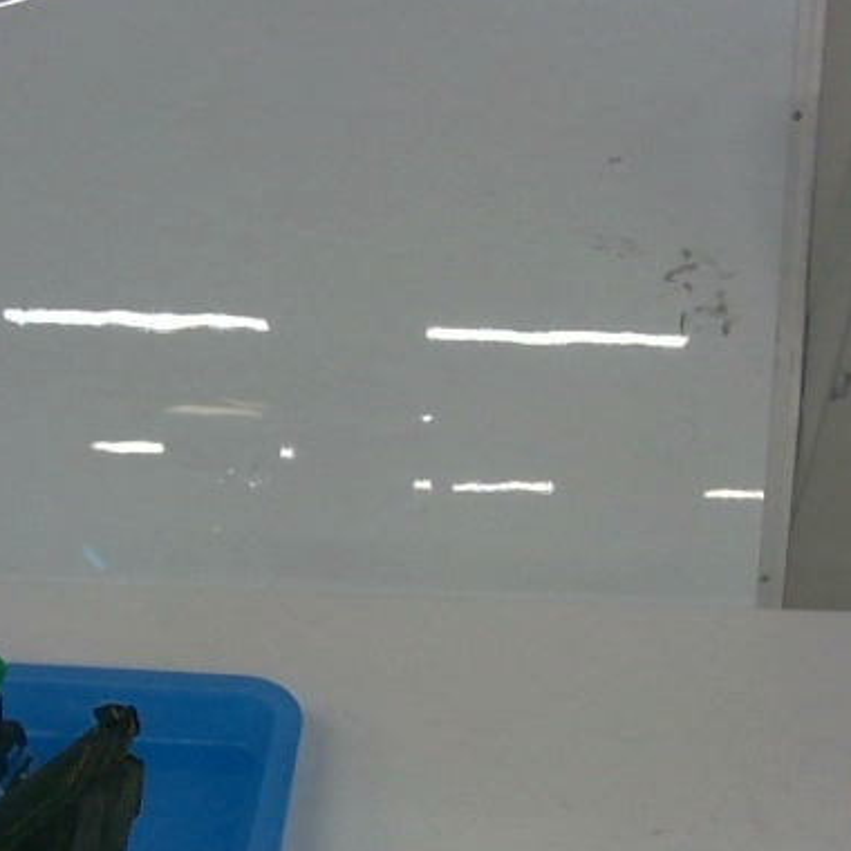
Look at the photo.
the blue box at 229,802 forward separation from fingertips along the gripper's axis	9.5 in.
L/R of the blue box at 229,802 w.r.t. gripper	Left.
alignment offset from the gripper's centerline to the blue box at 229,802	Left: 4.2 in, down: 10.2 in.
